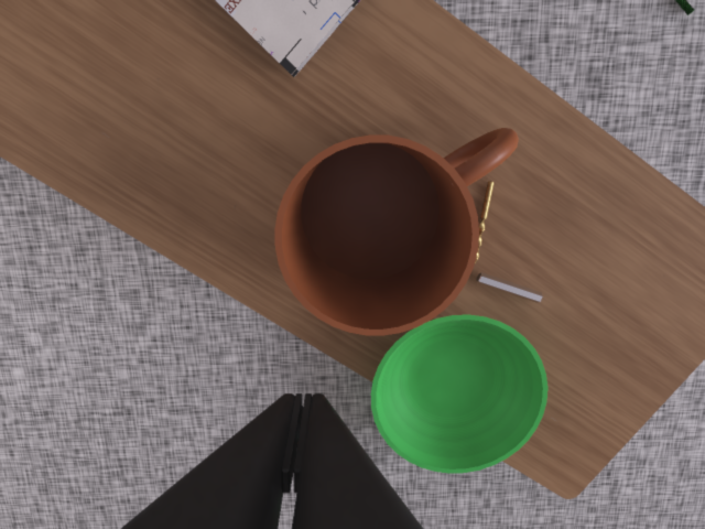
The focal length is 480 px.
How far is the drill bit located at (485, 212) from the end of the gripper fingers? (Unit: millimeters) about 199 millimeters
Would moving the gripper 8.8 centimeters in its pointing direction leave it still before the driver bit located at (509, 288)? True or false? true
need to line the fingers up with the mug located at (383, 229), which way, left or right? right
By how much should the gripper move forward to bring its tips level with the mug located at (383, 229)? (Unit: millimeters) about 175 millimeters
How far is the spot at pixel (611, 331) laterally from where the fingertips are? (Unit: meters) 0.180 meters to the right
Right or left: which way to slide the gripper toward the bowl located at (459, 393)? right
